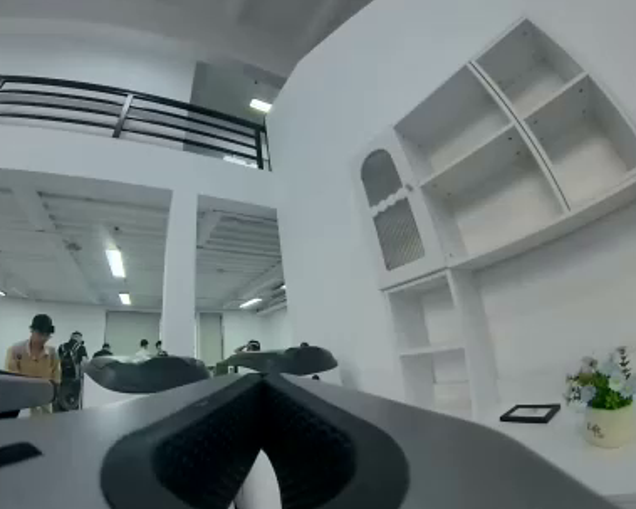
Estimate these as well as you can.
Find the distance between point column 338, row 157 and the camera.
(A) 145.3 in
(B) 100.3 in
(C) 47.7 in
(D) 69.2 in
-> D
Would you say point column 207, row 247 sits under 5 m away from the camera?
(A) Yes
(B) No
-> A
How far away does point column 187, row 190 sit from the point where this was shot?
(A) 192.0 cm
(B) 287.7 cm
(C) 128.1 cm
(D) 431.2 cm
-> A
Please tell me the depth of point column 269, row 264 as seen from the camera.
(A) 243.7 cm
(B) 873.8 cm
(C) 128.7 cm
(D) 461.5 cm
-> D
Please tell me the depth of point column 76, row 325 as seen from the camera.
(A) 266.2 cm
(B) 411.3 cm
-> B
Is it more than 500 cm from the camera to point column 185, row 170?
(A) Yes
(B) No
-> B
